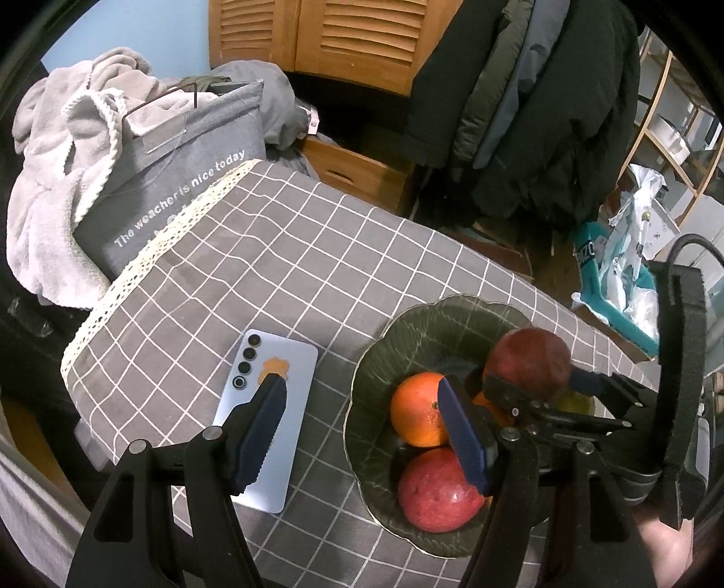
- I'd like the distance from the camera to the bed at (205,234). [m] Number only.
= not visible
